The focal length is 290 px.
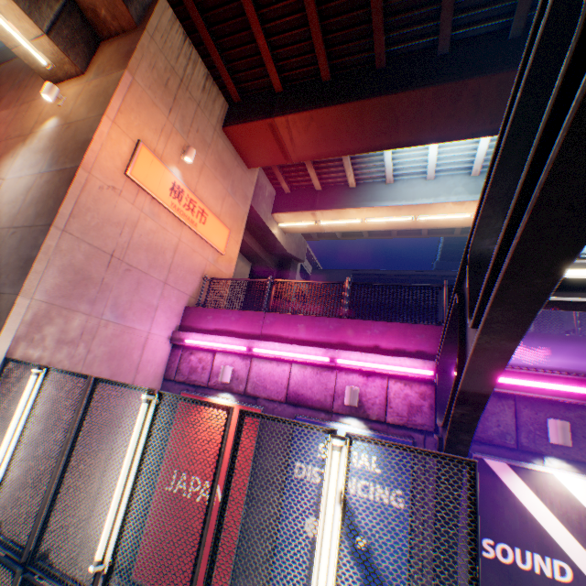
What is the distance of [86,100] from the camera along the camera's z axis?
24.8ft

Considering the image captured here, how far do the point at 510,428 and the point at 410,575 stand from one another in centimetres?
331

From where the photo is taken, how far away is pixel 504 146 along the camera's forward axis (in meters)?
1.87

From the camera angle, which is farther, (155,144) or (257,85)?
(257,85)

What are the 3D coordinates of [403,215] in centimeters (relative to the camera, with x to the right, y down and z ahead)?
(532, -373, 1412)

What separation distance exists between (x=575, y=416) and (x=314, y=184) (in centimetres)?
1297

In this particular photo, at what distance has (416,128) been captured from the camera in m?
9.62

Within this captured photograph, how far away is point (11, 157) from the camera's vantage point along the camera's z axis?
793cm

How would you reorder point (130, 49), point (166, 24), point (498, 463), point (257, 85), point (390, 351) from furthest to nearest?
point (257, 85)
point (166, 24)
point (130, 49)
point (390, 351)
point (498, 463)

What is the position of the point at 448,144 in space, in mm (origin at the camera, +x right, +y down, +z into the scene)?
(6273, -6014, 11844)

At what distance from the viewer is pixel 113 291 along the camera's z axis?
730 centimetres

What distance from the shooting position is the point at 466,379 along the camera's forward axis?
2.87 metres

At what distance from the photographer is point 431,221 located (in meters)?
14.2

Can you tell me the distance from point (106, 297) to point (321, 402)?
5.81 meters

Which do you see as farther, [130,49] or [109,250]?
[130,49]

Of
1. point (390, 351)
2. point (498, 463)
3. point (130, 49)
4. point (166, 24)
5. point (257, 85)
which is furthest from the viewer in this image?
point (257, 85)

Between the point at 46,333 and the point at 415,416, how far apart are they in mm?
7887

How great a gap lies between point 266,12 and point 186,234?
23.1ft

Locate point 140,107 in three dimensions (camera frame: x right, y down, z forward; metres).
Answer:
(-4.04, -4.91, 7.77)

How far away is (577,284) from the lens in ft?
9.30

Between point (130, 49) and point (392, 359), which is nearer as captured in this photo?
point (392, 359)

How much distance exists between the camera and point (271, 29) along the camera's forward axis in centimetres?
919

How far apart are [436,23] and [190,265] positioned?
10061mm
